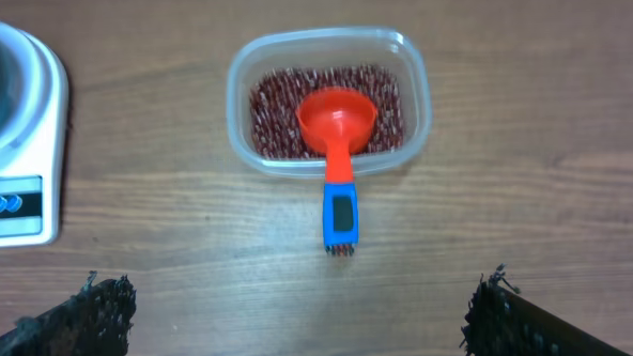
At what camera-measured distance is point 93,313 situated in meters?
0.075

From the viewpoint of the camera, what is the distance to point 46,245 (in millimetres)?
321

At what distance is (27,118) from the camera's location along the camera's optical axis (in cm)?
31.0

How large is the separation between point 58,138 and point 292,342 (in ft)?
0.962

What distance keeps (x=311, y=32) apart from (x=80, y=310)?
26.1 cm

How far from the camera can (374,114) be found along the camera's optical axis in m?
0.288

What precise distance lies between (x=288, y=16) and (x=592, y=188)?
1.130 feet

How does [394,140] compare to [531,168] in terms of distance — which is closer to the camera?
[394,140]

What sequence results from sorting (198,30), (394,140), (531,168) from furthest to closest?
1. (198,30)
2. (531,168)
3. (394,140)

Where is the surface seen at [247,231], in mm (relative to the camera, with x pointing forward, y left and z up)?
(323, 64, -50)

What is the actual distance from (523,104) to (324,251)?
24.4 cm

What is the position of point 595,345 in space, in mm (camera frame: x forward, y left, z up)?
(64, -50, -30)

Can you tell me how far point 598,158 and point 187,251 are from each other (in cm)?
39.7

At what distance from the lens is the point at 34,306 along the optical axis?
12.20 inches

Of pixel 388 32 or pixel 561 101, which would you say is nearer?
pixel 388 32

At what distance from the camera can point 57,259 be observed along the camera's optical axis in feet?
1.044

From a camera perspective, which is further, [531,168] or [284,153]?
[531,168]

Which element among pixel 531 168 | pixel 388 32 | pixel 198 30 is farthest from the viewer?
pixel 198 30

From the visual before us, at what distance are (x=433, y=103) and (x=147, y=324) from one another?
0.341 m

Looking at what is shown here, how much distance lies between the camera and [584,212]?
325 millimetres

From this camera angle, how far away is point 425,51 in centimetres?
36.0

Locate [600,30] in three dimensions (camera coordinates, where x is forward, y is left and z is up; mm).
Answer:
(364, -294, 153)

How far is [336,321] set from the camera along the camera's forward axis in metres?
0.307
